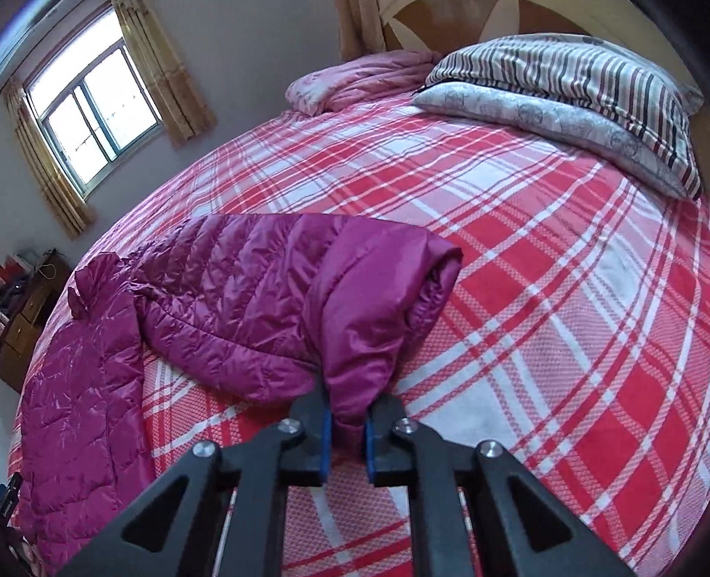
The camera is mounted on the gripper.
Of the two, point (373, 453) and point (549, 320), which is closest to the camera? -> point (373, 453)
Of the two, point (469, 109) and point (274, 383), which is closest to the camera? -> point (274, 383)
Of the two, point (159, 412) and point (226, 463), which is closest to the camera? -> point (226, 463)
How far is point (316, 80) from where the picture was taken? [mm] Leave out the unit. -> 707
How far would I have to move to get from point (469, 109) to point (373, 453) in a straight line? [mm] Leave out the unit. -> 481
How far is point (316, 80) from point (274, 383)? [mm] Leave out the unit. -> 930
